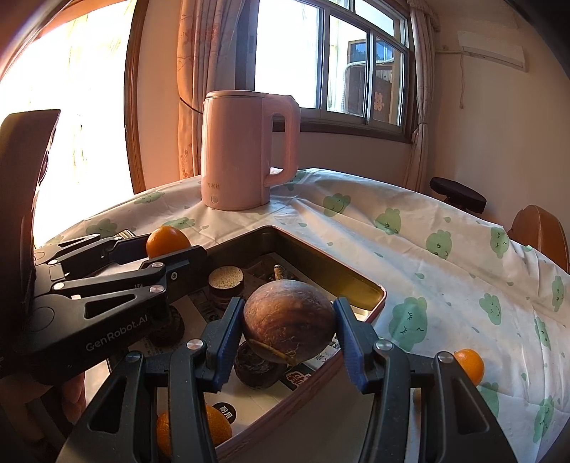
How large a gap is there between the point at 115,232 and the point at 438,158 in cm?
267.2

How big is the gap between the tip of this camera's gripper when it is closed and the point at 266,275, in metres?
0.11

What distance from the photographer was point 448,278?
23.6 cm

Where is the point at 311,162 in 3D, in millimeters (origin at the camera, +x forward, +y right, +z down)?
(1322, 152, -531)

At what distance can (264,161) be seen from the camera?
14.35 inches

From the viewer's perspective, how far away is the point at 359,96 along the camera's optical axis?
1395mm

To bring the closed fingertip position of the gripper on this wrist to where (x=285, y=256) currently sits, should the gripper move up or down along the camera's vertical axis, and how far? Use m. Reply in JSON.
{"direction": "up", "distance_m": 0.024}

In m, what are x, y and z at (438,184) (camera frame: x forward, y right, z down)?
(1.544, 1.334, -0.537)

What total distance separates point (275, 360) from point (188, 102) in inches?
39.16

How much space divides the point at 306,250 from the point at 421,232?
0.685 feet

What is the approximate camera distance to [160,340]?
0.14 m

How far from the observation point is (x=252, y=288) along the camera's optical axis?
0.22 metres

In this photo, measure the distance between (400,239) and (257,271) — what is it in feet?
0.70

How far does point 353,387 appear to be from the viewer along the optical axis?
13.2 cm

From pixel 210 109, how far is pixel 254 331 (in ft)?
1.16

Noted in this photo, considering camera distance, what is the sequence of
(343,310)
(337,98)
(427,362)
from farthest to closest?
(337,98) → (343,310) → (427,362)

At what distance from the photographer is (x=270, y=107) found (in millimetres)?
306

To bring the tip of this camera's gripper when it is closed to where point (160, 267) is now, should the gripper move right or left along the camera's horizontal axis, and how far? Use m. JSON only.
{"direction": "left", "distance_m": 0.071}

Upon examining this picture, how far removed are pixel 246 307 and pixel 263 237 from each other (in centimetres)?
14.6

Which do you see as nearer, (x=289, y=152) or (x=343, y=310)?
(x=343, y=310)

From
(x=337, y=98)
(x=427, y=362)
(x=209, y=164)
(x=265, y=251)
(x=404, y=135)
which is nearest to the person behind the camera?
(x=427, y=362)

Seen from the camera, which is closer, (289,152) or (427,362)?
(427,362)

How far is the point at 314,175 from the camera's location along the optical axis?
1.355 ft

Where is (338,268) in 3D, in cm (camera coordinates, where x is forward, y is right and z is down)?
(19.2, 4.6, 2.0)

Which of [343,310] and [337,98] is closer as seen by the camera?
[343,310]

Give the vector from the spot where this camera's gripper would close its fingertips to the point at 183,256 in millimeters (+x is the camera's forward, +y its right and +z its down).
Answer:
(3, -69, -29)

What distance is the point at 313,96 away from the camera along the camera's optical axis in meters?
1.20
